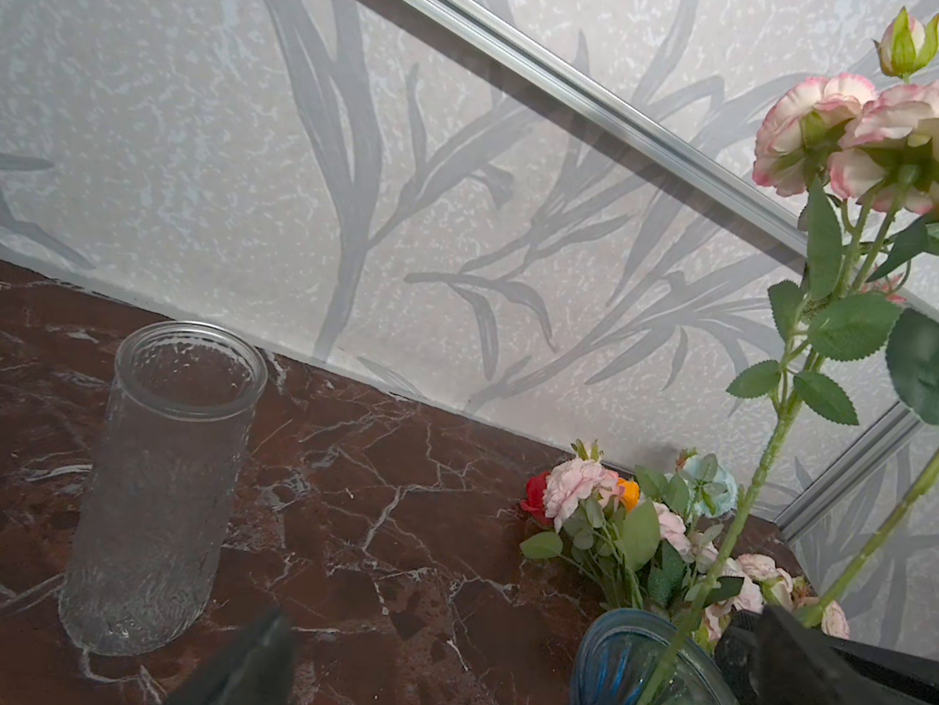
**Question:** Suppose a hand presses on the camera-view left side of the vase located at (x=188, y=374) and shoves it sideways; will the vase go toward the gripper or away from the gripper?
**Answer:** toward the gripper

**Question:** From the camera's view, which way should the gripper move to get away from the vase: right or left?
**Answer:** right

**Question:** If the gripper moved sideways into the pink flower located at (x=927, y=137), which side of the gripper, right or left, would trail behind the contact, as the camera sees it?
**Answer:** left

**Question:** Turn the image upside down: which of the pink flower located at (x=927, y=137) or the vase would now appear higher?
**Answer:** the vase

